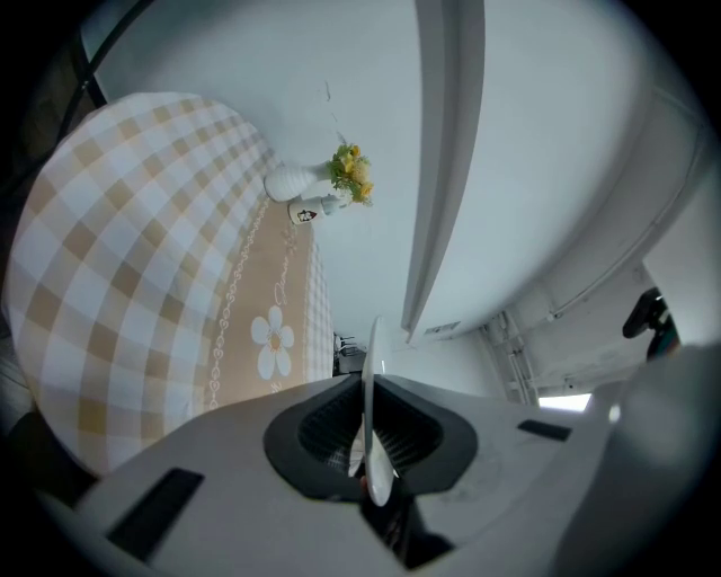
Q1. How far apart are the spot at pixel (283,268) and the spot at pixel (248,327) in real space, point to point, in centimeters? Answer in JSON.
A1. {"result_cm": 23.4}

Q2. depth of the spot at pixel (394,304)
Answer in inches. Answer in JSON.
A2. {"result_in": 68.7}

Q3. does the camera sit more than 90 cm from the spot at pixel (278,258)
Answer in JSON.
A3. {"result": false}

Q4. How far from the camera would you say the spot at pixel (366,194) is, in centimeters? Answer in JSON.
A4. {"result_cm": 44.5}

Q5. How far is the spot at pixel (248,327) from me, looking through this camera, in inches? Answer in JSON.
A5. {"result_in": 11.9}

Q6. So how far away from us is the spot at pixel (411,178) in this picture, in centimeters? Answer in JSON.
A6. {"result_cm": 70.0}

